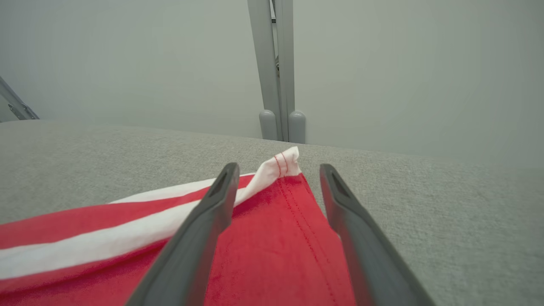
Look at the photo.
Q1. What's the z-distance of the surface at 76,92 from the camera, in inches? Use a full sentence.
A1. The surface at 76,92 appears at a camera distance of 24.1 in.

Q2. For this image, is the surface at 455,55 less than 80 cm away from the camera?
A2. yes

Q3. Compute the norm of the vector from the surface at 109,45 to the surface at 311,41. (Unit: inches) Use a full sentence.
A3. The distance of the surface at 109,45 from the surface at 311,41 is about 18.5 in.

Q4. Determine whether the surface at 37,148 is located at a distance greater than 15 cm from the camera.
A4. yes

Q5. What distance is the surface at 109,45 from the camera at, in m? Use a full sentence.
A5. In camera coordinates, the surface at 109,45 has a depth of 0.482 m.

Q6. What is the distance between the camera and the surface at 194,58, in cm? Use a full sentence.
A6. Relative to the camera, the surface at 194,58 sits at a depth of 45.3 cm.

